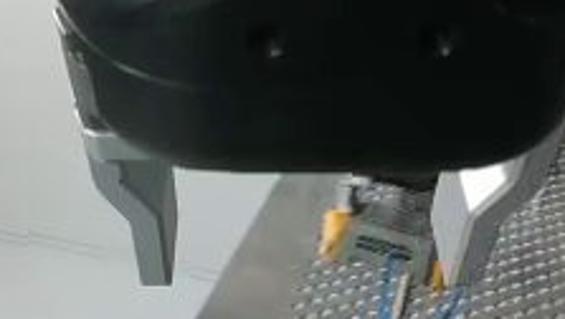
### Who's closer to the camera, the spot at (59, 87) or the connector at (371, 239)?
the connector at (371, 239)

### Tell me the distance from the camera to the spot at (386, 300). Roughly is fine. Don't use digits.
twenty-two inches

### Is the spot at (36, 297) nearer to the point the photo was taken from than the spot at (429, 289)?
no

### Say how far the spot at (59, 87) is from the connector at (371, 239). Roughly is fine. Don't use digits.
fifty-two inches

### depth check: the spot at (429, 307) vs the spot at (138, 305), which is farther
the spot at (138, 305)

